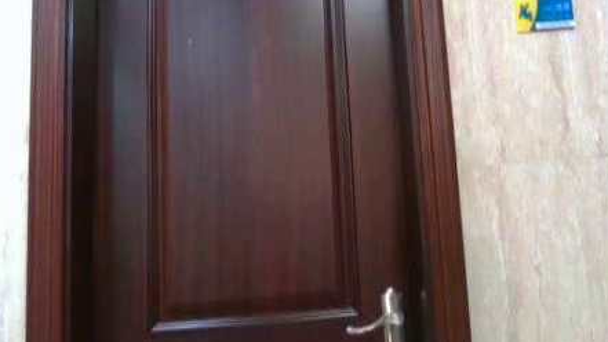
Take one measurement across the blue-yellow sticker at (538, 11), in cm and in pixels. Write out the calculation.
Real span: about 12.4 cm
Endpoints: (514, 13), (573, 9)
Apparent span = sqrt((573 - 514)^2 + (13 - 9)^2) = 59 px
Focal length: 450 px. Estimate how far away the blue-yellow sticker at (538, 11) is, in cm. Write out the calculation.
Distance = focal length * real span / apparent span = 450 * 12.4 / 59 = 94.6 cm
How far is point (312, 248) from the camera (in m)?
0.960
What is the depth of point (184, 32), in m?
1.011
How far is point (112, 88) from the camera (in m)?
0.992
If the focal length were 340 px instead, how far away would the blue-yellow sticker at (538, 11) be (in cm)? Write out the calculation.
Distance = focal length * real span / apparent span = 340 * 12.4 / 59 = 71.5 cm
